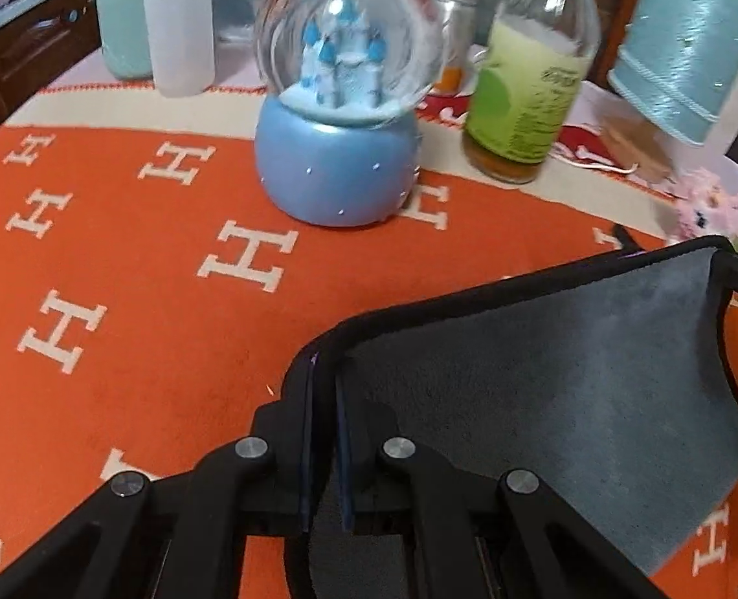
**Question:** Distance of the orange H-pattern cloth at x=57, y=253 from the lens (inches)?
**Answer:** 7.8

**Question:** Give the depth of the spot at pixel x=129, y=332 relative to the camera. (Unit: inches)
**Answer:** 7.2

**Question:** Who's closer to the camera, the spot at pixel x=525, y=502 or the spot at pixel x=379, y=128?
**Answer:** spot at pixel x=525, y=502

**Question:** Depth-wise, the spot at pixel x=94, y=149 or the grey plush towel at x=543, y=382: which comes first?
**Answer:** grey plush towel at x=543, y=382

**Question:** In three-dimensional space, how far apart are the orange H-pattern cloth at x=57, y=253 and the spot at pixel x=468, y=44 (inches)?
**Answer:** 15.3

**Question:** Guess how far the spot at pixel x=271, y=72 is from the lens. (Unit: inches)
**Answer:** 6.7

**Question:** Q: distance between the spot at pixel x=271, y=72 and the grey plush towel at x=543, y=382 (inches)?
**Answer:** 8.1

